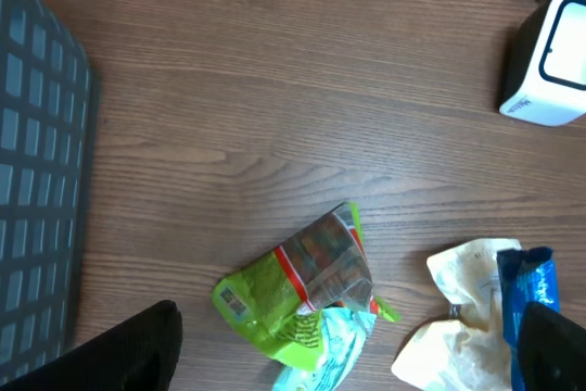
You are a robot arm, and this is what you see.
Forward gap along the gripper's pointing direction between gripper tips and the blue packet @ [346, 324]?
=> about 18.2 cm
Tell me how to nudge the arm so it's aiming right at the grey basket @ [47, 92].
=> 23.3 cm to the left and 2.5 cm up
What's the distance from my viewpoint to the grey basket @ [47, 92]?
=> about 27.3 cm
Going by the picture from the wrist, should the gripper shift up or shift down to point at the blue packet @ [346, 324]?
=> down
